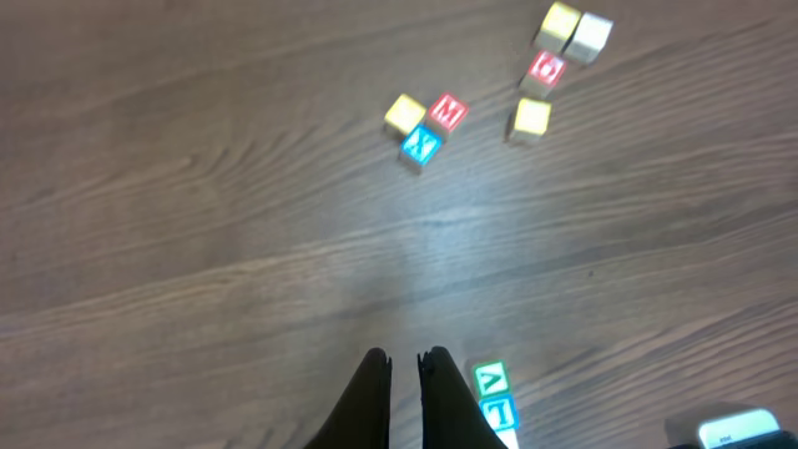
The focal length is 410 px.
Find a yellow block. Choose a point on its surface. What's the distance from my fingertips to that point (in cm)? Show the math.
Where the fingertips would meet: at (396, 369), depth ≈ 9.5 cm
Yellow block: at (405, 114), depth ≈ 39.4 cm
Forward = object depth - fingertip depth = 39.4 - 9.5 = 29.9 cm
Right of the fingertips ≈ 0.6 cm
Down from the fingertips ≈ -14.2 cm
Total distance = √(forward² + right² + down²) = √(29.9² + 0.6² + (-14.2)²) = 33.1 cm
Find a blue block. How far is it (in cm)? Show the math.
Position in the image: (422, 144)
Edge pixels: (410, 159), (431, 131)
Span in the image = √((431 - 410)² + (159 - 131)²) = 35 px
True span ≈ 3.4 cm
Distance = focal length × true span / span in the image = 410 × 3.4 / 35 = 39.8 cm
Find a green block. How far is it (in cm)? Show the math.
Position in the image: (491, 379)
Edge pixels: (488, 363), (495, 395)
Span in the image = √((495 - 488)² + (395 - 363)²) = 33 px
True span ≈ 2.8 cm
Distance = focal length × true span / span in the image = 410 × 2.8 / 33 = 34.8 cm
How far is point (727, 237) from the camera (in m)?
0.403
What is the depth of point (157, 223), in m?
0.412
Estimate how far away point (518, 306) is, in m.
0.396
